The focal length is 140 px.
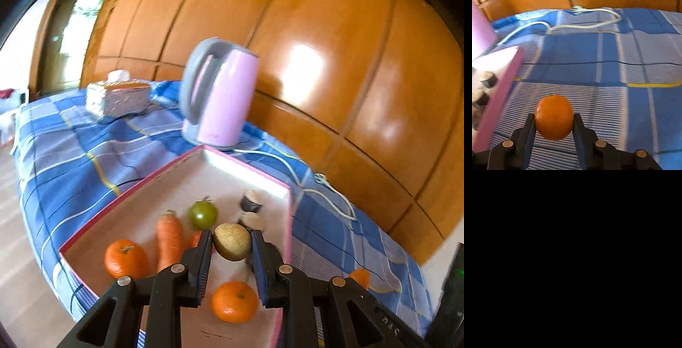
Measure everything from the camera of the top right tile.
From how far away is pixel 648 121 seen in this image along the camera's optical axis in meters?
0.15

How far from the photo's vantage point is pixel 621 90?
0.635ft

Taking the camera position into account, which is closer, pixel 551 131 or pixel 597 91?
pixel 551 131

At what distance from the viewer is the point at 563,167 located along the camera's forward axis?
0.430 feet

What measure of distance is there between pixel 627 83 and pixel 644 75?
34 mm

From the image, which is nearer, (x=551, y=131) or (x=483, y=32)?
(x=551, y=131)

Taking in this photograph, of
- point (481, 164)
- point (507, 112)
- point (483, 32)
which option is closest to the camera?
point (481, 164)

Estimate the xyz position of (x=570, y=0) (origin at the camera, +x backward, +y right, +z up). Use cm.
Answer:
(-41.8, -1.3, 29.0)

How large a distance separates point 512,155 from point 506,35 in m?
0.48

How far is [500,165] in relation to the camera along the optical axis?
0.06 meters

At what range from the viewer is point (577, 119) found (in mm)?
111

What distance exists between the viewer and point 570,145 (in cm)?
15.0

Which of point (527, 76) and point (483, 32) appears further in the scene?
point (483, 32)

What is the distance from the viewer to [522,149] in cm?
7.5

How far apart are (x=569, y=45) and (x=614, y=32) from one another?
0.11 metres

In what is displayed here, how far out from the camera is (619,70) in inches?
8.80

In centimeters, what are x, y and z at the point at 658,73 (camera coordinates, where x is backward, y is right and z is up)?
(-20.1, 13.6, 1.8)

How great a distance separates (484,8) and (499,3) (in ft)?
0.29

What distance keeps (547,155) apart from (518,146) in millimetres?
79

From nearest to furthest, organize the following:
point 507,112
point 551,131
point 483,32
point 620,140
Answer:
point 551,131 → point 620,140 → point 507,112 → point 483,32

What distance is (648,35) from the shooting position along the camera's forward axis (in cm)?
27.2

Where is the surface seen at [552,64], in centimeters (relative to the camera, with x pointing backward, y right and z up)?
(-26.4, -4.7, 3.9)

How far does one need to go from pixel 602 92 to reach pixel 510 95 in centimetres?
15.4
